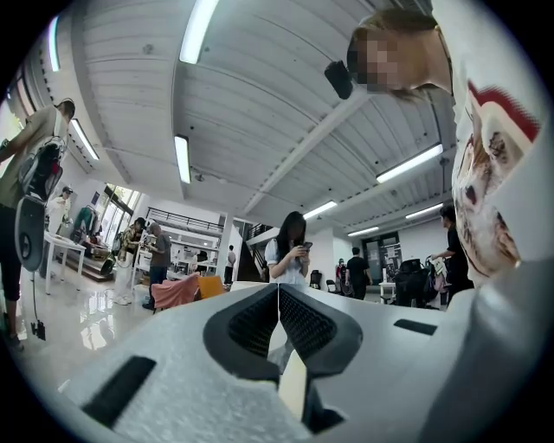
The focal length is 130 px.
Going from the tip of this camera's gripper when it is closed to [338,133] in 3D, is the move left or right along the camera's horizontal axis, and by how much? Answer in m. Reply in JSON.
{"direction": "right", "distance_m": 0.929}

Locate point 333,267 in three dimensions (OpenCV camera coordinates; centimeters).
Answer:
(220.2, 182.7, 457.5)

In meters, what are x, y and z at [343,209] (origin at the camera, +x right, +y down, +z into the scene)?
(1.992, -0.309, 3.605)

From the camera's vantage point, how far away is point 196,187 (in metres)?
3.187

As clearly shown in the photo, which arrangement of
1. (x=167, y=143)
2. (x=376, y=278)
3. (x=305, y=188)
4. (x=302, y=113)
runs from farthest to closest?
(x=376, y=278)
(x=305, y=188)
(x=167, y=143)
(x=302, y=113)

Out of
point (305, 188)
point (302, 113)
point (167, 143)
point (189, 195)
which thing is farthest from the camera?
point (189, 195)

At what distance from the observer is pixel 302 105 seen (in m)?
1.348

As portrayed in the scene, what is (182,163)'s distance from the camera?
1.852m

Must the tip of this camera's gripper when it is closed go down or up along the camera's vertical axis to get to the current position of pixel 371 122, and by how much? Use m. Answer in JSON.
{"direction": "up", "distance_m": 1.461}

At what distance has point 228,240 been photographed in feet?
12.105

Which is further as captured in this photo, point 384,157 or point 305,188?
point 305,188

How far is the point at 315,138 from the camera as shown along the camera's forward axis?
160.9 centimetres

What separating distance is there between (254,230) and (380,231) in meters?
6.058

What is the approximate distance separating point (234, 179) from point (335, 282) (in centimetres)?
486.4

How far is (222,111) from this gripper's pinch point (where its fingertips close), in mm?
2190

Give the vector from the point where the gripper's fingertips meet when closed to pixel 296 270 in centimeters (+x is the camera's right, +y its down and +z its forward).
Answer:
(16.5, 37.4, 94.6)

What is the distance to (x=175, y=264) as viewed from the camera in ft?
16.409

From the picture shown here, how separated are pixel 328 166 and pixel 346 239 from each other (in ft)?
13.240

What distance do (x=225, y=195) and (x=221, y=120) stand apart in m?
2.242

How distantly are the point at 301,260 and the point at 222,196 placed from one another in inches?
129.48

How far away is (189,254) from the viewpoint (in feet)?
9.717

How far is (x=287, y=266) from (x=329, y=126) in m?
1.765

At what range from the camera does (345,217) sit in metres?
4.339

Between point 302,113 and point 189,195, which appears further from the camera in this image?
point 189,195

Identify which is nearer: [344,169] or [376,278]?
[344,169]

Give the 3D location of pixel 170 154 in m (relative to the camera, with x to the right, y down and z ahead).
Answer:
(-2.155, -1.342, 2.041)

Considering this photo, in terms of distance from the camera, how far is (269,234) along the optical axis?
5.635m
